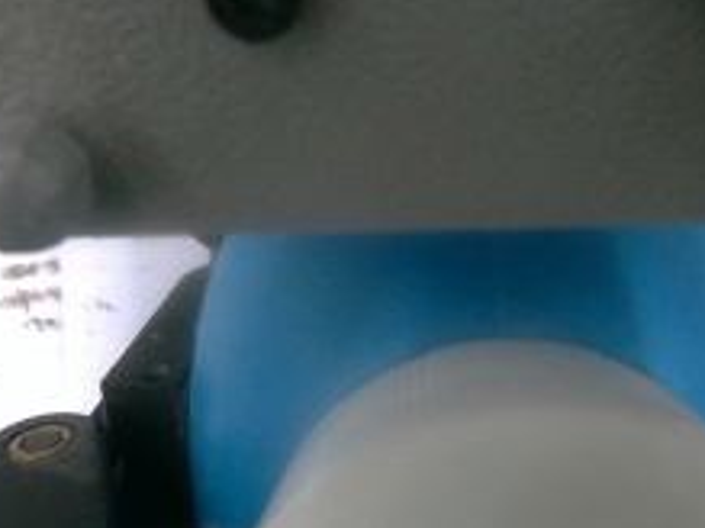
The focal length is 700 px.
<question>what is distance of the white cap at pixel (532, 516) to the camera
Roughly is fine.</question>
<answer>approximately 2 inches</answer>
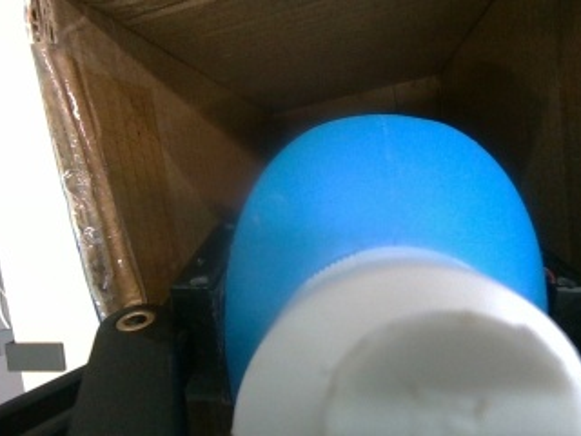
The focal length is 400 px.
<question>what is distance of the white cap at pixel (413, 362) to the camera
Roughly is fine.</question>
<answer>approximately 2 inches</answer>
